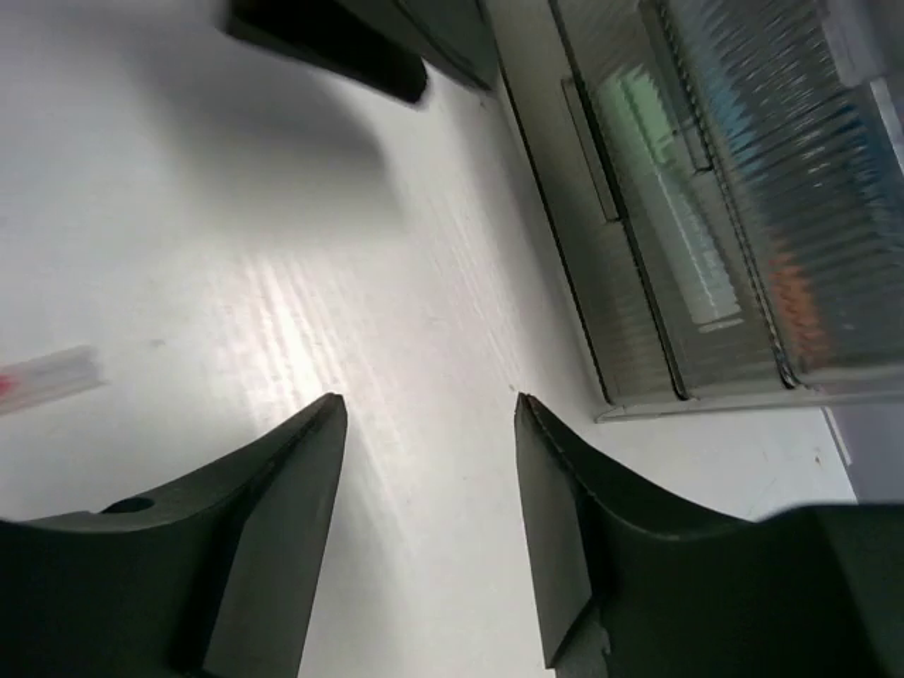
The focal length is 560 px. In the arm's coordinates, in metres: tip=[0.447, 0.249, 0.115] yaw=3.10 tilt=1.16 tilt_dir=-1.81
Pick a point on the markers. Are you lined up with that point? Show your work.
Markers: at (664, 184)
Where the gripper would land if lowered straight down: (344, 432)
Error right in the picture: about 0.103 m
Error up in the picture: about 0.095 m
Picture right, in the arm's axes = (cos(yaw), sin(yaw)) = (cos(3.10), sin(3.10)) = (-0.999, 0.042)
Picture up, in the arm's axes = (-sin(yaw), cos(yaw)) = (-0.042, -0.999)
Move = error right * picture right + error up * picture up = 0.103 * (-0.999, 0.042) + 0.095 * (-0.042, -0.999) = (-0.107, -0.091) m
Target = tip + move = (0.447, 0.249) + (-0.107, -0.091) = (0.340, 0.158) m
Length of the move = sqrt((-0.107)^2 + (-0.091)^2) = 0.140 m
Lined up (within 0.02 m)? 0.140 >= 0.02, so no
